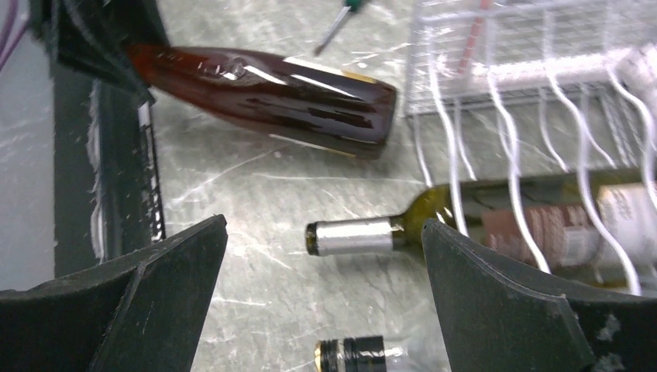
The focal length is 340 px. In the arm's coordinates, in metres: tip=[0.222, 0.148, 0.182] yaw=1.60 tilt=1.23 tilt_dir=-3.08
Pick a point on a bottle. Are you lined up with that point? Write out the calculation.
Bottle: at (322, 108)
Where the gripper would land if lowered vertically: (350, 270)
Offset right in the picture ≈ -0.014 m
Offset up in the picture ≈ 0.123 m
Picture right, in the arm's axes = (cos(yaw), sin(yaw)) = (cos(1.60), sin(1.60)) = (-0.029, 1.000)
Picture up, in the arm's axes = (-sin(yaw), cos(yaw)) = (-1.000, -0.029)
Move = offset right * picture right + offset up * picture up = -0.014 * (-0.029, 1.000) + 0.123 * (-1.000, -0.029) = (-0.123, -0.018) m
New position = tip + move = (0.222, 0.148) + (-0.123, -0.018) = (0.099, 0.130) m
Distance to move = sqrt((-0.123)^2 + (-0.018)^2) = 0.124 m
Lined up (within 0.02 m)? 0.124 >= 0.02, so no
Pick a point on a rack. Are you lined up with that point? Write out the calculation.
Rack: at (507, 54)
Where the gripper would land if lowered vertically: (350, 270)
Offset right in the picture ≈ 0.159 m
Offset up in the picture ≈ 0.194 m
Picture right, in the arm's axes = (cos(yaw), sin(yaw)) = (cos(1.60), sin(1.60)) = (-0.029, 1.000)
Picture up, in the arm's axes = (-sin(yaw), cos(yaw)) = (-1.000, -0.029)
Move = offset right * picture right + offset up * picture up = 0.159 * (-0.029, 1.000) + 0.194 * (-1.000, -0.029) = (-0.199, 0.153) m
New position = tip + move = (0.222, 0.148) + (-0.199, 0.153) = (0.023, 0.301) m
Distance to move = sqrt((-0.199)^2 + 0.153^2) = 0.251 m
Lined up (within 0.02 m)? 0.251 >= 0.02, so no
